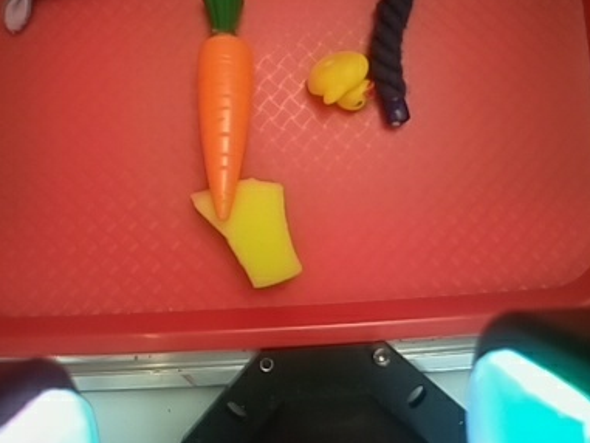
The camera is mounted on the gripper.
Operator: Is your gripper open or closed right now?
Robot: Open
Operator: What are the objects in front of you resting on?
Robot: A red textured tray
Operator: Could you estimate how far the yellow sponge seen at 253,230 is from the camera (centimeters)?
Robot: 24.6 cm
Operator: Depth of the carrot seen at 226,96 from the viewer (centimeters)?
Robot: 24.5 cm
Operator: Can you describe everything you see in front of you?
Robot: I see a red tray with an orange carrot whose tip rests on a flat yellow sponge-like piece. Near the top there is a small yellow rubber duck beside a dark rope, and a small pale object sits at the top left corner. Parts of my gripper show along the bottom edge.
